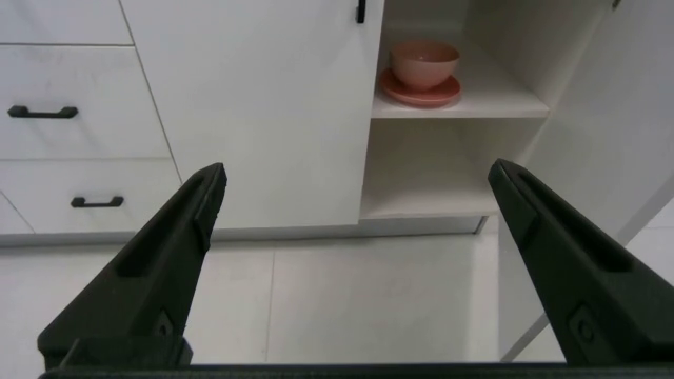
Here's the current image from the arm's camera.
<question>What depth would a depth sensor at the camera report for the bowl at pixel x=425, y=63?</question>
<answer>66.9 centimetres</answer>
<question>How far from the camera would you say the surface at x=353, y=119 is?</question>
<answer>66.5 centimetres</answer>
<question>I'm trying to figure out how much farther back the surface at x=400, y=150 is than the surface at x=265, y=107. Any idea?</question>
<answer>39.5 centimetres</answer>
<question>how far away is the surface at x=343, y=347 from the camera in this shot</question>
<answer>74.5 centimetres</answer>
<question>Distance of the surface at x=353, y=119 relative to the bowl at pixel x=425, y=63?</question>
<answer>17.8 centimetres</answer>
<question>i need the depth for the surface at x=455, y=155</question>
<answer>101.8 centimetres</answer>
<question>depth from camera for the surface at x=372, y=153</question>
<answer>101.1 centimetres</answer>
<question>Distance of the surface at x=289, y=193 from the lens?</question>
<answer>76.6 centimetres</answer>
